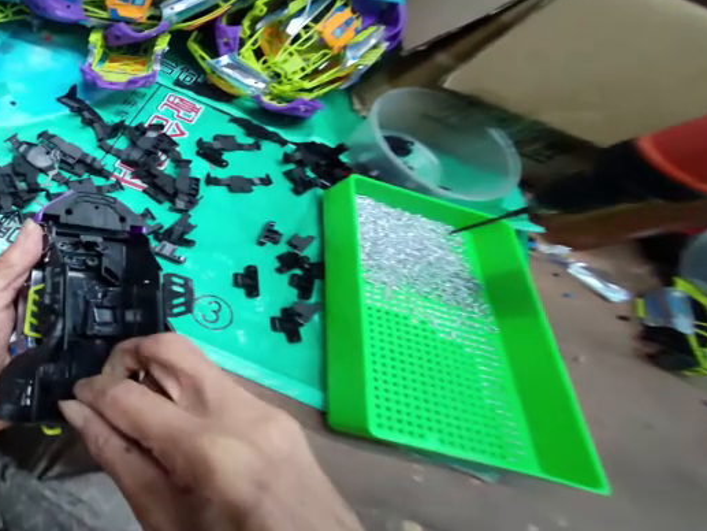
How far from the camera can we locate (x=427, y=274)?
1.462ft

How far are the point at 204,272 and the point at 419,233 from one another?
0.21 m

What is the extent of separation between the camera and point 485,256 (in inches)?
19.72

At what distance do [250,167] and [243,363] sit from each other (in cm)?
21.0

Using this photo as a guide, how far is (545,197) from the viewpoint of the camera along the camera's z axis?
0.34 meters

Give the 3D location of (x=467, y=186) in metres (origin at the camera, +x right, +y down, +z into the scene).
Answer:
(0.098, -0.104, 0.559)

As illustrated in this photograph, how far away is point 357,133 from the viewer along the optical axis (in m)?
0.49

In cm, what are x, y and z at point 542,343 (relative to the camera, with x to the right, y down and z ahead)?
(10.9, 6.8, 44.6)

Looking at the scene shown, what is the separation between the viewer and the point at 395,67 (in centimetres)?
49.9

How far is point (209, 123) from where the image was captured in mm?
389

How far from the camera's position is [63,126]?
11.09 inches

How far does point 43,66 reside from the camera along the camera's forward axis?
29.1 cm

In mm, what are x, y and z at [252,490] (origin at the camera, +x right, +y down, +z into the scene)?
(-25, 83, 137)

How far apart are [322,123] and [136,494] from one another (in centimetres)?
42.6

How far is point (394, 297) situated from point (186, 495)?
0.29 metres

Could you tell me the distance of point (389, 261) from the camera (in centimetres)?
42.3
